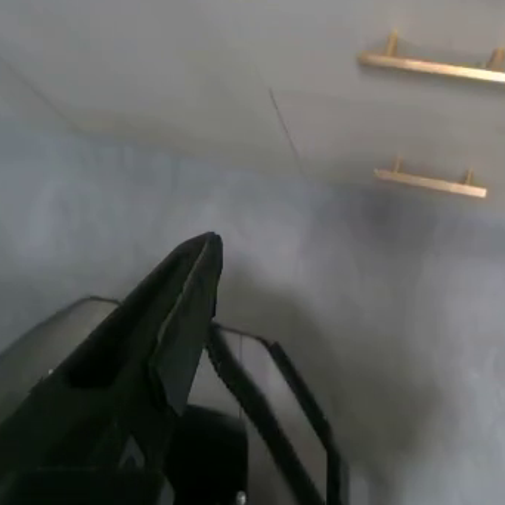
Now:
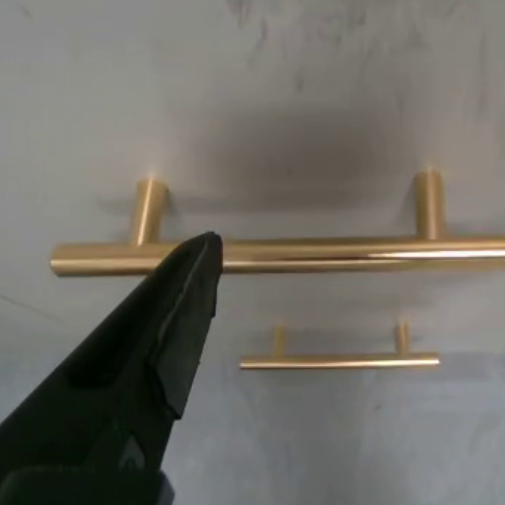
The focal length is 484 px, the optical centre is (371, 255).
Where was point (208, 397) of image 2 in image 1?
[329, 197]
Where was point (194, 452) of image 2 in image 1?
[315, 227]
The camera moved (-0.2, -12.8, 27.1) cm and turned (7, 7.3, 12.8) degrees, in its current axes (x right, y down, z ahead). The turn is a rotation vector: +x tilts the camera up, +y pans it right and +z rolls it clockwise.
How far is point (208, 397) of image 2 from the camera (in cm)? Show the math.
In image 1: (329, 197)
Lens distortion: small
With the camera's turn undone = (329, 197) rotated by (-7, -7.3, -12.8) degrees = (261, 273)
Disparity in y = 273 - 397 = -124 px
Pixels from centre = 273 - 255 = 18 px
Depth = (focal length * move down - pixels from centre * move ahead) / disparity = (484 * (-12.8) - 18 * 27.1) / (-124) = (-6195.2 - 487.8) / (-124) = -6683 / (-124) = 53.9 cm
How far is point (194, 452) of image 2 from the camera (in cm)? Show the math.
In image 1: (315, 227)
Lens distortion: small
With the camera's turn undone = (315, 227) rotated by (-7, -7.3, -12.8) degrees = (253, 306)
Disparity in y = 306 - 452 = -146 px
Pixels from centre = 306 - 255 = 51 px
Depth = (focal length * move down - pixels from centre * move ahead) / disparity = (484 * (-12.8) - 51 * 27.1) / (-146) = (-6195.2 - 1382.1) / (-146) = -7577.3 / (-146) = 51.9 cm
